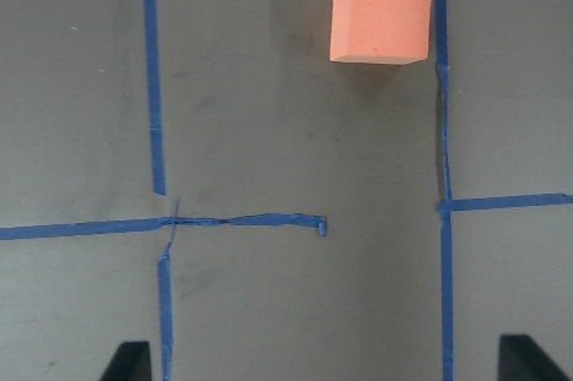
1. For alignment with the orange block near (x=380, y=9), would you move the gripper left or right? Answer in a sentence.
To reach the orange block near (x=380, y=9), the hand has to go right.
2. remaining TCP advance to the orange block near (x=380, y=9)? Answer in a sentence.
In the gripper's forward direction, the gap from the tips to the orange block near (x=380, y=9) measures 26.1 centimeters.
